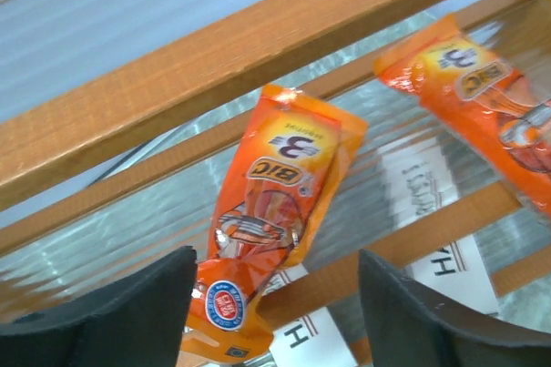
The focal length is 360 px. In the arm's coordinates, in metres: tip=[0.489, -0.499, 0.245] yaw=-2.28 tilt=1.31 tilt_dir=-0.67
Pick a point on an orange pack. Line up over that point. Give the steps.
Orange pack: pixel (301, 143)
Going straight down, the gripper lands at: (295, 290)
Gap right in the picture ≈ 0.006 m
Gap up in the picture ≈ 0.082 m
Picture right, in the arm's axes = (cos(yaw), sin(yaw)) = (cos(-2.28), sin(-2.28)) = (-0.651, -0.759)
Picture up, in the arm's axes = (-sin(yaw), cos(yaw)) = (0.759, -0.651)
Move = gap right * picture right + gap up * picture up = 0.006 * (-0.651, -0.759) + 0.082 * (0.759, -0.651) = (0.058, -0.058) m
Target = tip + move = (0.489, -0.499) + (0.058, -0.058) = (0.547, -0.557) m
Distance to move = sqrt(0.058^2 + (-0.058)^2) = 0.082 m
Lined up before moving (within 0.02 m)? 0.082 >= 0.02, so no
